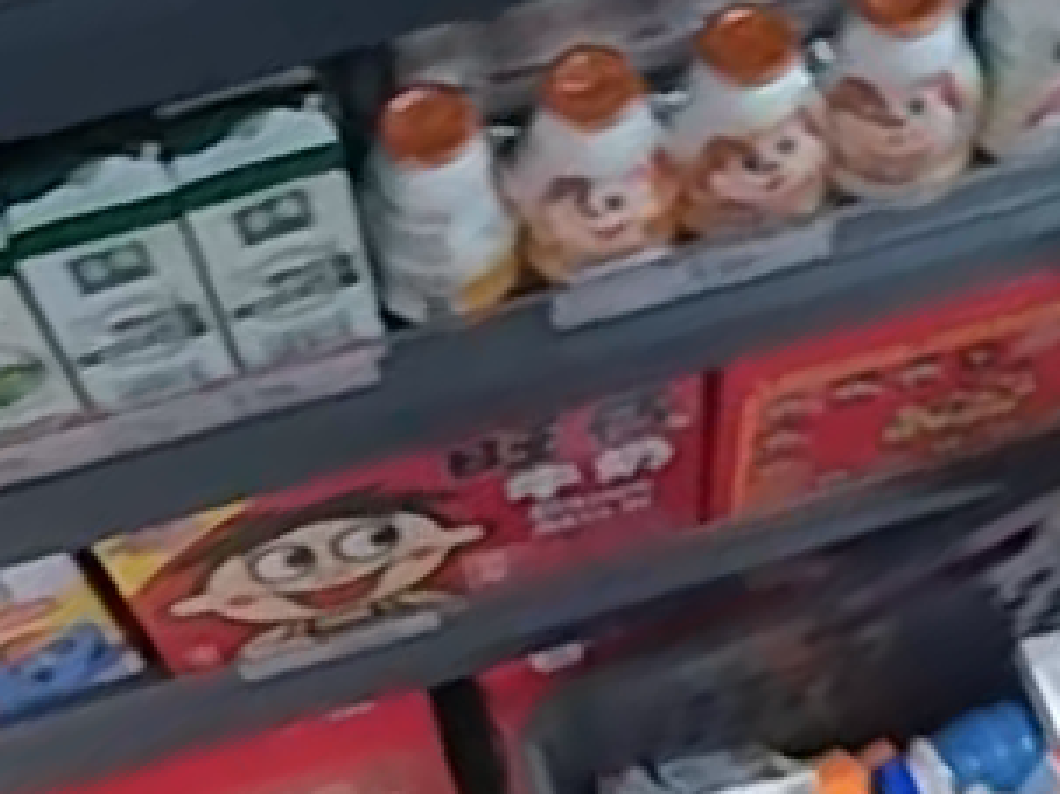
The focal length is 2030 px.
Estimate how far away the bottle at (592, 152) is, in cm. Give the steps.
Endpoints: (592, 46), (592, 276)
True span ≈ 8.2 cm
Span in the image = 276 − 46 = 230 px
Distance from the camera = focal length × true span / span in the image = 2030 × 8.2 / 230 = 72.4 cm
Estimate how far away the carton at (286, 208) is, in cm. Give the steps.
Endpoints: (239, 96), (311, 361)
True span ≈ 9.5 cm
Span in the image = √((311 − 239)² + (361 − 96)²) = 275 px
Distance from the camera = focal length × true span / span in the image = 2030 × 9.5 / 275 = 70.1 cm
